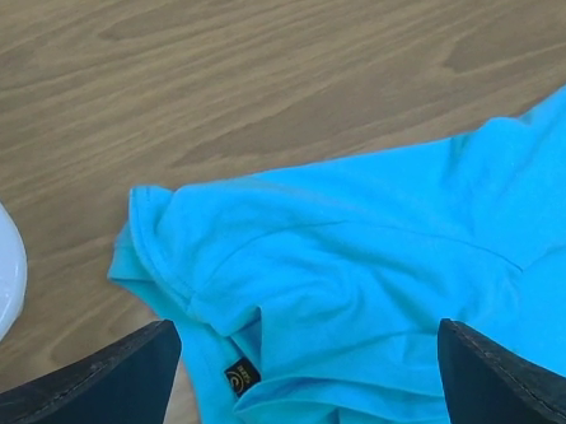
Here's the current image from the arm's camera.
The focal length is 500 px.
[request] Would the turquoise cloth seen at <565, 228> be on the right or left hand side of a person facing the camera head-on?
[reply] left
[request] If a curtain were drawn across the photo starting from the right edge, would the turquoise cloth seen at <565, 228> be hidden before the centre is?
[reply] yes
